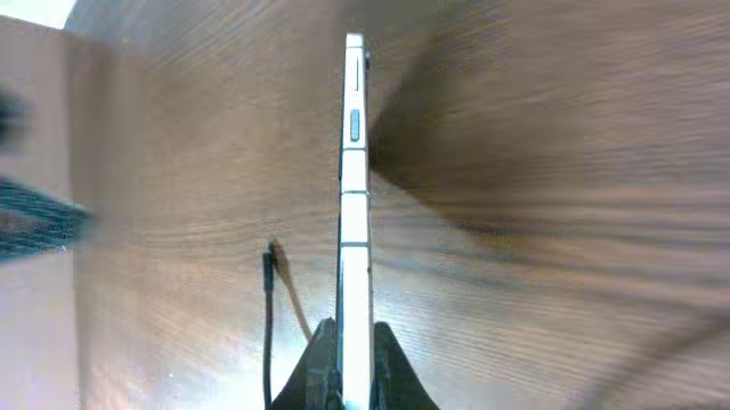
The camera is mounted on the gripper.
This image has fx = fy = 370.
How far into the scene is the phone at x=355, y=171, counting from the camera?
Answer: About 0.100 m.
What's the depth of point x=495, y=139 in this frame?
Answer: About 0.147 m.
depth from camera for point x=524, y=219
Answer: About 0.140 m.
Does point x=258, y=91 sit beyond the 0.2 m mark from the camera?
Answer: Yes.
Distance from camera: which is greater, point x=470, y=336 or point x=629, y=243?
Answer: Point x=470, y=336.
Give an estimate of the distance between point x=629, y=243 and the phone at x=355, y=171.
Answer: About 0.092 m.
